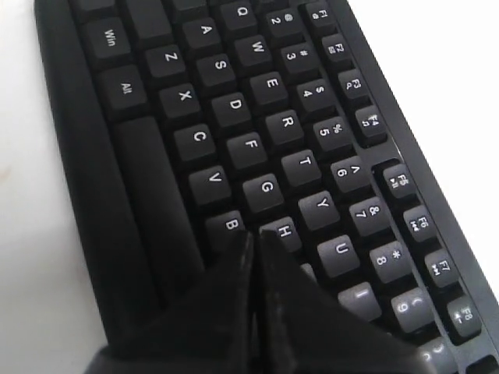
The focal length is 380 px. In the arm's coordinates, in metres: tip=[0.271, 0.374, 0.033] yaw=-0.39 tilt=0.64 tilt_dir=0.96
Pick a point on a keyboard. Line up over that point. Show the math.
Keyboard: pixel (234, 102)
Going straight down, the gripper lands at: (242, 278)
Error right in the image ≈ -0.005 m
Error up in the image ≈ 0.070 m
Image right, in the arm's axes = (cos(yaw), sin(yaw)) = (cos(-0.39), sin(-0.39)) = (0.925, -0.380)
Image up, in the arm's axes = (-sin(yaw), cos(yaw)) = (0.380, 0.925)
Move = error right × image right + error up × image up = -0.005 × (0.925, -0.380) + 0.070 × (0.380, 0.925) = (0.022, 0.067) m
New position = tip + move = (0.271, 0.374) + (0.022, 0.067) = (0.293, 0.441) m
Distance to move = √(0.022² + 0.067²) = 0.071 m
Lined up to begin with (within 0.02 m)? 0.071 ≥ 0.02, so no
